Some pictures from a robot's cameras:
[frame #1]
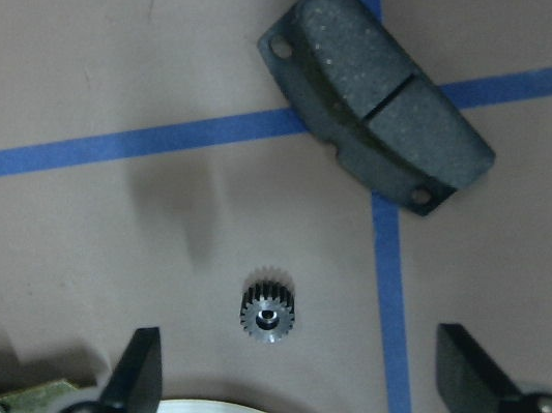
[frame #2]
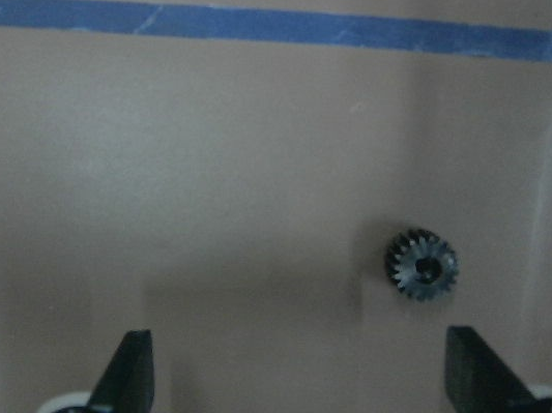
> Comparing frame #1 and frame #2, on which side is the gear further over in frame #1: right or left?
left
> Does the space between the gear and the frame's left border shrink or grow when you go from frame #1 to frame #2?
grow
